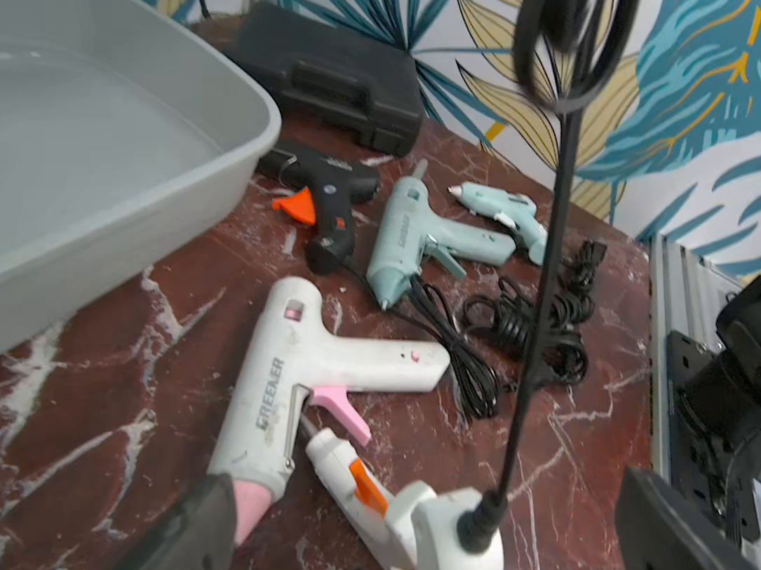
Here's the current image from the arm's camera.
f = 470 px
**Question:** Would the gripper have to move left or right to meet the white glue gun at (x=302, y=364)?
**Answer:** left

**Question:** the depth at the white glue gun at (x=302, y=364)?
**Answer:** roughly 305 mm

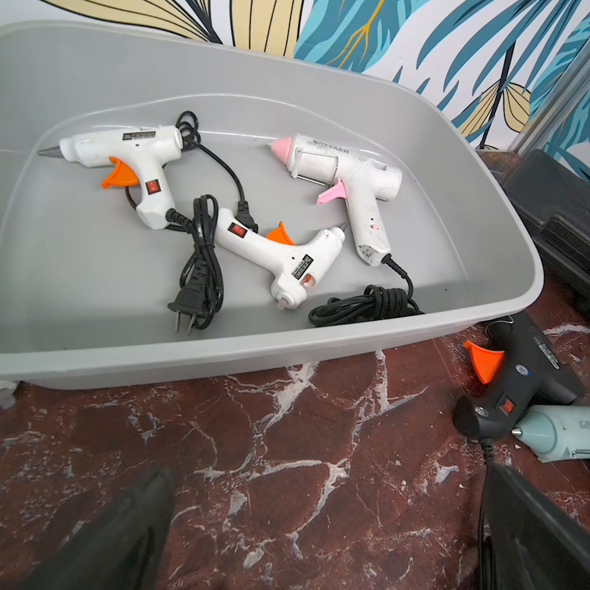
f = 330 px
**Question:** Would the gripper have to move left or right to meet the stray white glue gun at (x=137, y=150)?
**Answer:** left

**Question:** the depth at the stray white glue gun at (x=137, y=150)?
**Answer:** roughly 299 mm

